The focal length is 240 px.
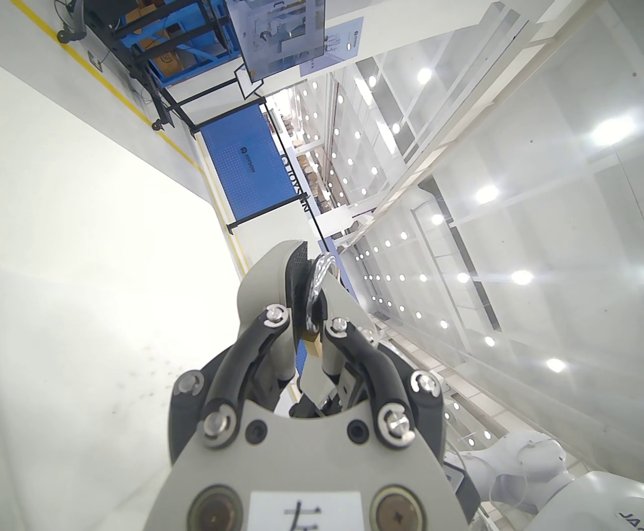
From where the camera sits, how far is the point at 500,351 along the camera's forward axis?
17.102ft

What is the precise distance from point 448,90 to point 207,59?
384.9 cm

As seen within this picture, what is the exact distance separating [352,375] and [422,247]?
23.483ft

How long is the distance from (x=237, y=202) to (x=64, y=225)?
2592 mm

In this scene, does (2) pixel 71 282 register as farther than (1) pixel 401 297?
No

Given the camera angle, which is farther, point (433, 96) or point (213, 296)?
point (433, 96)

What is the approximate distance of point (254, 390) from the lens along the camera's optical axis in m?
0.091

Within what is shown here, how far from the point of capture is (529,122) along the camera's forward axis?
3.071 metres

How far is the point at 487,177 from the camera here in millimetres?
4025

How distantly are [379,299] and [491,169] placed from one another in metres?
5.812

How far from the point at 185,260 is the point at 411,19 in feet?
11.736

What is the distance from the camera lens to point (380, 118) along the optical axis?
5.743m

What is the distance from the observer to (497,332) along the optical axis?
5.162 metres

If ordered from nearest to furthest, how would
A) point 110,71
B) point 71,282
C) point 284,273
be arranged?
point 284,273
point 71,282
point 110,71

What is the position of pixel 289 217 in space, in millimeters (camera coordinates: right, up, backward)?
(-256, 532, -2642)

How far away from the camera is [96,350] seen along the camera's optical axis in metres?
0.235

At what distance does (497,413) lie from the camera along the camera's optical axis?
17.512 feet

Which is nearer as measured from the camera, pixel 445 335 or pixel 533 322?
pixel 533 322

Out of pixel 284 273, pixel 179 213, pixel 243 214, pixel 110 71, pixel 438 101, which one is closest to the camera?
pixel 284 273

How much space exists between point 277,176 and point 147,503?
2760 millimetres

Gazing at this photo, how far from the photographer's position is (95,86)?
1492mm

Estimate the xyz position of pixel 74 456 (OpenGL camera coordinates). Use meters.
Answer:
(-0.199, -0.159, -0.177)

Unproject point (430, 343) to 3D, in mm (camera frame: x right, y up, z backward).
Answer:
(3703, -2443, -7433)
